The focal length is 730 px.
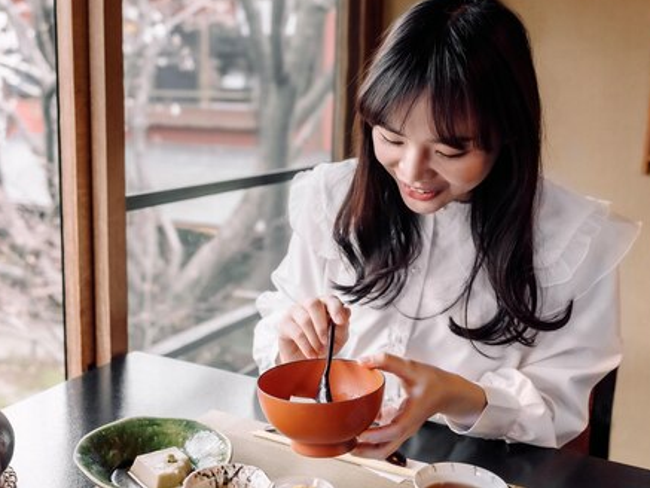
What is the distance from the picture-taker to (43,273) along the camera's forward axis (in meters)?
2.18

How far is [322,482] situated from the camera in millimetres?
1016

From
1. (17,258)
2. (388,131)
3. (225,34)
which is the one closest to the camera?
(388,131)

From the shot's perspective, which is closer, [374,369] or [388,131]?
[374,369]

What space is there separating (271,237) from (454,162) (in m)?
2.46

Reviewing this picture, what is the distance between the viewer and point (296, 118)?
3657mm

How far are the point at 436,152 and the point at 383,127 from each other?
11 cm

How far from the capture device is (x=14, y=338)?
242cm

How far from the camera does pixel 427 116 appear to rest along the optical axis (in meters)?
1.23

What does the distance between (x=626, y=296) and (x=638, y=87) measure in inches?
32.0

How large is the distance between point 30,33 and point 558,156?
6.75 ft

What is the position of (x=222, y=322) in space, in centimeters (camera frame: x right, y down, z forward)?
(-47, 36, 337)

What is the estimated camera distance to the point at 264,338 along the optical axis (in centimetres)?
158

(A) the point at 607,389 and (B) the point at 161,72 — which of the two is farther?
(B) the point at 161,72

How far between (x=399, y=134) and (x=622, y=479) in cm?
66

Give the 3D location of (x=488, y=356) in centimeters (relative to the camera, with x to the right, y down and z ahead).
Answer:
(34, 23, 155)

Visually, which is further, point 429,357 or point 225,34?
point 225,34

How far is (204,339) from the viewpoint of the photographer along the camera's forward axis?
10.7 ft

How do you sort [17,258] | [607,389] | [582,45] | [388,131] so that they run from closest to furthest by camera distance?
[388,131]
[607,389]
[17,258]
[582,45]

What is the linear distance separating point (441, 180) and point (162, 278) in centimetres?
228

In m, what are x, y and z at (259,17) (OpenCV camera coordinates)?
(-0.31, -1.08, 3.46)

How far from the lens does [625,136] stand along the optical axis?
2892mm

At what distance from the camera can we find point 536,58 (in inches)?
118
